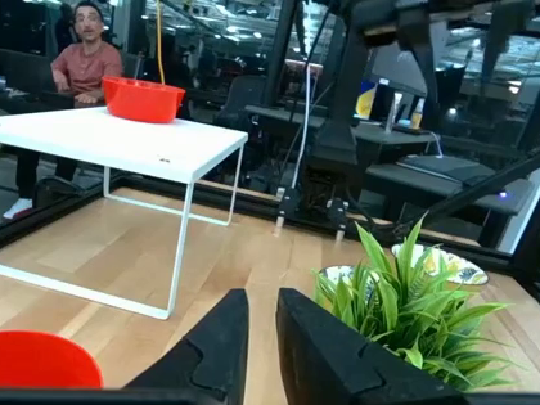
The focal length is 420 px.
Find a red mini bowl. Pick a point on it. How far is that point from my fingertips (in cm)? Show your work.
Where the fingertips would meet: at (259, 308), depth: about 11.0 cm
Red mini bowl: at (144, 102), depth: about 60.4 cm
Forward = object depth - fingertip depth = 60.4 - 11.0 = 49.4 cm
Right of the fingertips: about -12.1 cm
Down from the fingertips: about -21.3 cm
Distance = sqrt(forward^2 + right^2 + down^2) = sqrt(49.4^2 + (-12.1)^2 + (-21.3)^2) = 55.1 cm
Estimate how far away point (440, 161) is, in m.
1.32
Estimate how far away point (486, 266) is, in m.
0.72
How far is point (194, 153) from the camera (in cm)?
43.5
